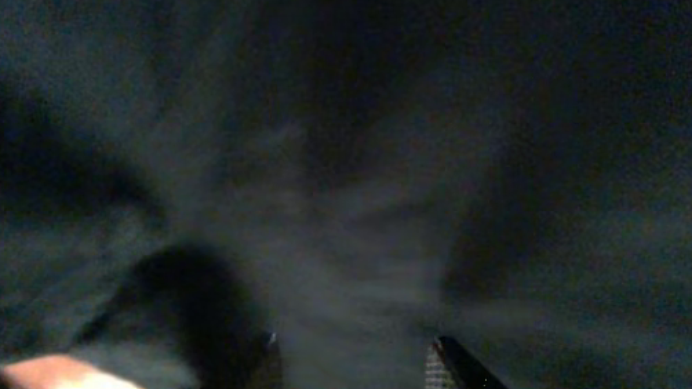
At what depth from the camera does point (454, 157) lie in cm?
10.1

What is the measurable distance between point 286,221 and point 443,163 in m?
0.05

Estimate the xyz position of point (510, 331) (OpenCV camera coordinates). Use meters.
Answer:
(0.041, 0.034, 0.110)

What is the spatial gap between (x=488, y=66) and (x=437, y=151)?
2.1 centimetres

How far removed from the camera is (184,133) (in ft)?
0.46

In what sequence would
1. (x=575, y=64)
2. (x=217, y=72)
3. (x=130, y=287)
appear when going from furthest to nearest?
(x=130, y=287) > (x=217, y=72) > (x=575, y=64)

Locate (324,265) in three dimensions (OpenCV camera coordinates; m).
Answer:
(-0.006, 0.021, 0.131)

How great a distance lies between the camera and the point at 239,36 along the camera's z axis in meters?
0.12

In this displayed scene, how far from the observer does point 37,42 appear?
157 mm

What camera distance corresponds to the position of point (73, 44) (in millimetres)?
149

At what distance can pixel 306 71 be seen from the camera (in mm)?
111

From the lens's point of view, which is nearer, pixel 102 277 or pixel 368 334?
pixel 368 334

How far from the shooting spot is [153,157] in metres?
0.15

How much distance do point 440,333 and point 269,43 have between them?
0.09 metres

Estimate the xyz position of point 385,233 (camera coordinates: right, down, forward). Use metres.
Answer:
(0.010, 0.010, 0.117)

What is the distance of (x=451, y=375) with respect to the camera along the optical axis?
0.07 m

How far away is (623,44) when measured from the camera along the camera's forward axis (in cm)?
7.9

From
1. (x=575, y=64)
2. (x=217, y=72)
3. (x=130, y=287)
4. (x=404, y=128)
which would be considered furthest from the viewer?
(x=130, y=287)

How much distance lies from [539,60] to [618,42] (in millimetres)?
13

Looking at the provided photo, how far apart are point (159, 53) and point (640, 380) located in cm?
15.1

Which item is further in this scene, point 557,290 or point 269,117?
point 269,117

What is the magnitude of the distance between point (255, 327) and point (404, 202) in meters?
0.08

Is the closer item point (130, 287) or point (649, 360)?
point (649, 360)
